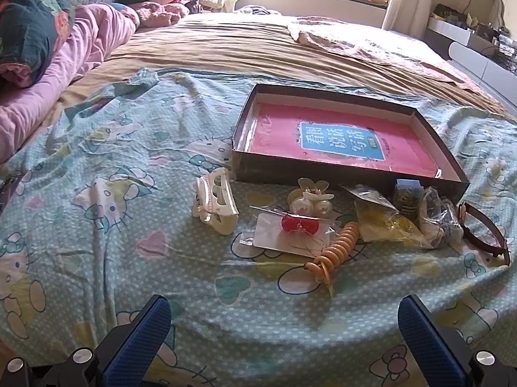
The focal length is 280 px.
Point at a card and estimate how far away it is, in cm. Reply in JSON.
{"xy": [277, 235], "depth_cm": 25.3}
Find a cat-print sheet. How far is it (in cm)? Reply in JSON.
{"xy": [102, 188], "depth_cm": 27.7}
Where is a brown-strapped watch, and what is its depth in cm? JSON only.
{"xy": [485, 229], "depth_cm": 30.0}
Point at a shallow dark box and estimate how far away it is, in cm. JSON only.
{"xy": [258, 170], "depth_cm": 30.0}
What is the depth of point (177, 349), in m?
0.19
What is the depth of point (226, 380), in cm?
18.2
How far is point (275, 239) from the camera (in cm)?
25.1
